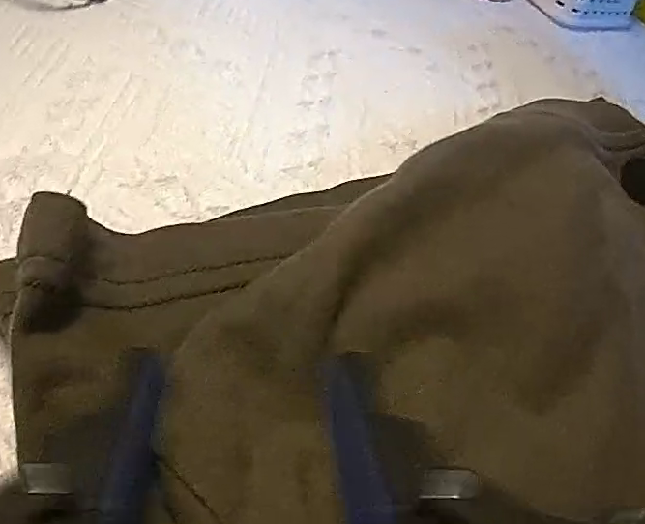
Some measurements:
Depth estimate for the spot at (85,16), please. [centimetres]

19.7

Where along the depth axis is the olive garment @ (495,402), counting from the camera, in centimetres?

13.4

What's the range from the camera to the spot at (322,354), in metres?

0.127

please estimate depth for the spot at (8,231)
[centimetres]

13.4

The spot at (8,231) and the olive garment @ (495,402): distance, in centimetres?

12.7

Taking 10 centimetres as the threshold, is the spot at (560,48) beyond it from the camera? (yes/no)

yes

